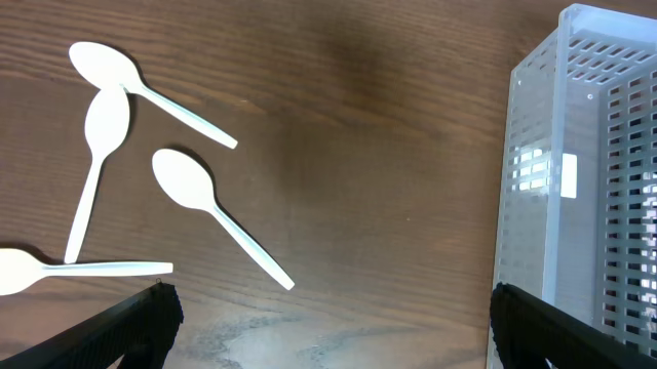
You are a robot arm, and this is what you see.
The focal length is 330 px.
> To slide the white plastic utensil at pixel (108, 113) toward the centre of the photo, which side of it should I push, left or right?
left
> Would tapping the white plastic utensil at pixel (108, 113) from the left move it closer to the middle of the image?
yes
